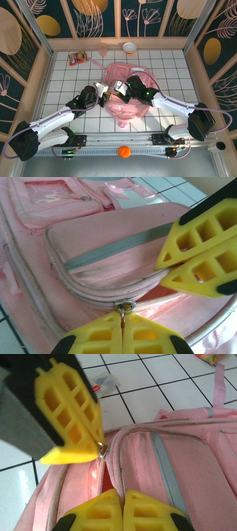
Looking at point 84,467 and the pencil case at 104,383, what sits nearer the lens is point 84,467.
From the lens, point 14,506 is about 22 centimeters away.
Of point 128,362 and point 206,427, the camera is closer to point 206,427.
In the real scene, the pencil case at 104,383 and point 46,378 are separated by 28 centimeters, point to point.
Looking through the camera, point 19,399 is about 6 centimeters away.
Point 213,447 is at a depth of 19 centimeters.
